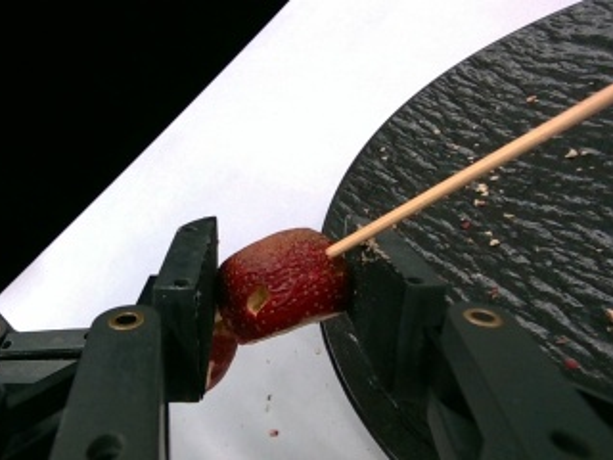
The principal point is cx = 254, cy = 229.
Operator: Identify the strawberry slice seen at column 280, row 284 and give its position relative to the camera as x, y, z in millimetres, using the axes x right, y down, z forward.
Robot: 6, 12, 90
